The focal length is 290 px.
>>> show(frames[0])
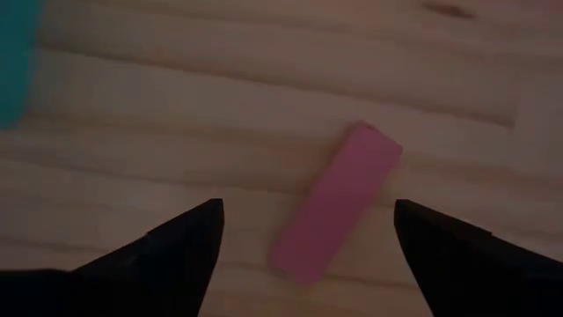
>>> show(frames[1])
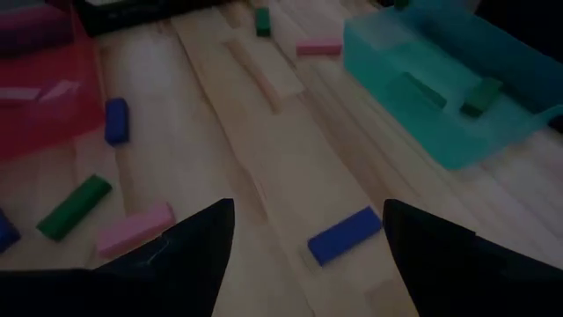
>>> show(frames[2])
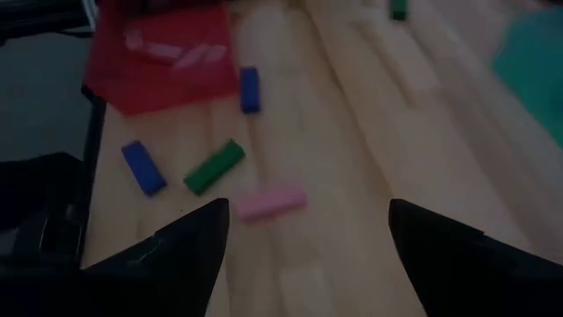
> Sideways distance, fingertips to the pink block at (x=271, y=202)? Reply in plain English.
Around 2.4 centimeters left.
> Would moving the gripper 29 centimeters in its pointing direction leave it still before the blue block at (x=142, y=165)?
no
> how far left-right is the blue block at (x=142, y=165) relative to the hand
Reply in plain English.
It comes to 17.7 centimeters left.
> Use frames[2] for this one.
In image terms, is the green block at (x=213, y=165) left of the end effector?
yes
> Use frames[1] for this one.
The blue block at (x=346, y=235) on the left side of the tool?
no
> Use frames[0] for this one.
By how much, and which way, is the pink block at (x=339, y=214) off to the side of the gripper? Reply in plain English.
Something like 1.6 centimeters right.
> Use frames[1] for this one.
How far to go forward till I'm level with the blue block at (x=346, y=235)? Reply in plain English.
Roughly 14.1 centimeters ahead of the tips.
